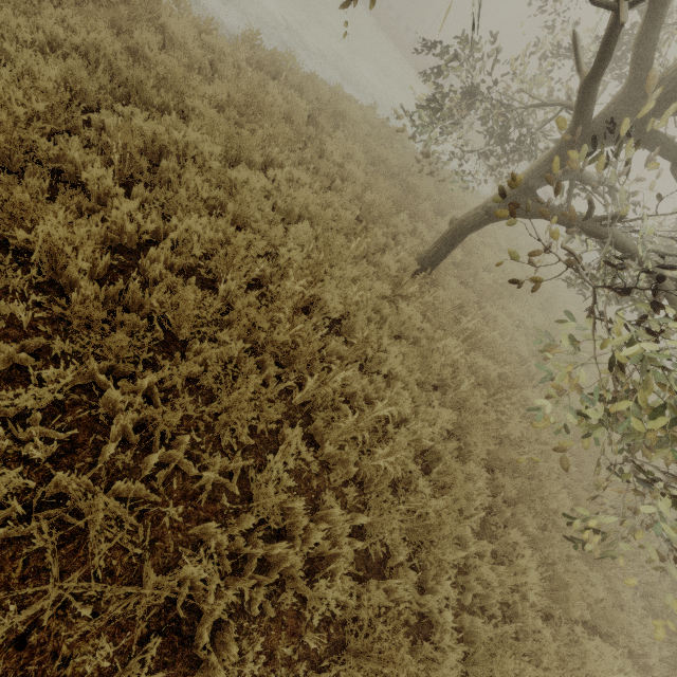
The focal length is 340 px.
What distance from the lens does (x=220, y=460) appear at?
3053 millimetres

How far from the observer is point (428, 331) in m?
6.18

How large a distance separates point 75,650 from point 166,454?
1.24 m

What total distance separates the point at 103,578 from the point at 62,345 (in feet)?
6.12

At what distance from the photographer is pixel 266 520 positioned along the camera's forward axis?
3180mm

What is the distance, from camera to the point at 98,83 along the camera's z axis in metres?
4.70

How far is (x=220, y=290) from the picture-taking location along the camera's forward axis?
394 centimetres

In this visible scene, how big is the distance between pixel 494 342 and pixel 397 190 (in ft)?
14.4

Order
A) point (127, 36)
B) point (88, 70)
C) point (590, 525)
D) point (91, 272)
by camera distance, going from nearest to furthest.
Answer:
point (91, 272), point (590, 525), point (88, 70), point (127, 36)

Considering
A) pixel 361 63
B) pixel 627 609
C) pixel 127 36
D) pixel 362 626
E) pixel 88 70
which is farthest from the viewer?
pixel 361 63

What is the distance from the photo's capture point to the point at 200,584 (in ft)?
8.13

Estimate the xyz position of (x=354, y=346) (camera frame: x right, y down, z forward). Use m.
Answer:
(0.22, 0.11, 4.49)

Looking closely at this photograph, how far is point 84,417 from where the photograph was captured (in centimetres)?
280

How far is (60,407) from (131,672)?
1908 mm

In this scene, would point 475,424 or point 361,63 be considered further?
point 361,63

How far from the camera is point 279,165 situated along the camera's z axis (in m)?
6.51

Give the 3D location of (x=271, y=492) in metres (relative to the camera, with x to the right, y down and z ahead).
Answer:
(-0.57, 1.31, 2.88)

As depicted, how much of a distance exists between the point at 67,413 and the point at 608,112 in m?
7.13

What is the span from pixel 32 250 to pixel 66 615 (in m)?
3.08

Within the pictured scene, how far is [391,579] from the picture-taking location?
3484mm

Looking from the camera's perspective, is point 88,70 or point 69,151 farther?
point 88,70

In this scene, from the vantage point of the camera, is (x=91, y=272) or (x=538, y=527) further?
(x=538, y=527)

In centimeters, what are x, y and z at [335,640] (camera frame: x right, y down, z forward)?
(-2, 267, 299)
